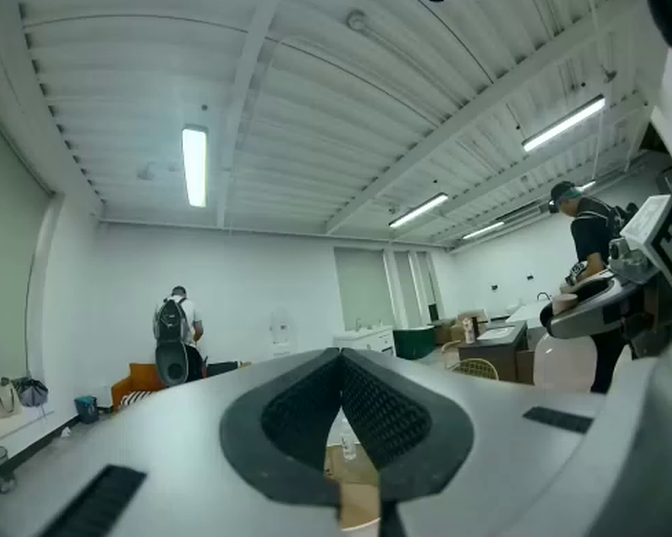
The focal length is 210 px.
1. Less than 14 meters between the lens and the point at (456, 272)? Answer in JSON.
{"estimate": true}
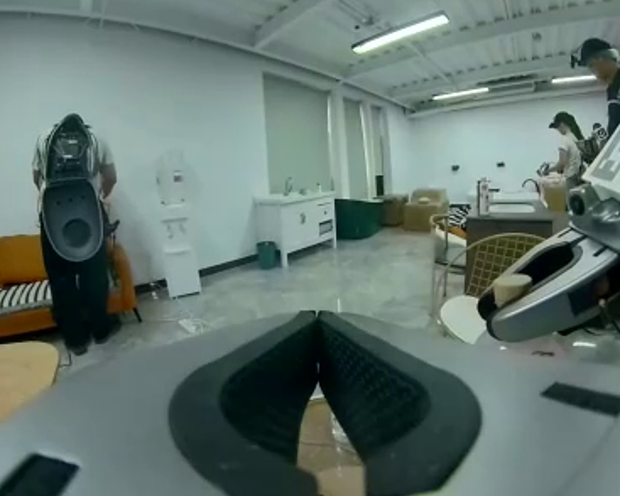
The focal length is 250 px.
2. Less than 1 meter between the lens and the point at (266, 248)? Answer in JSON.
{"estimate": false}
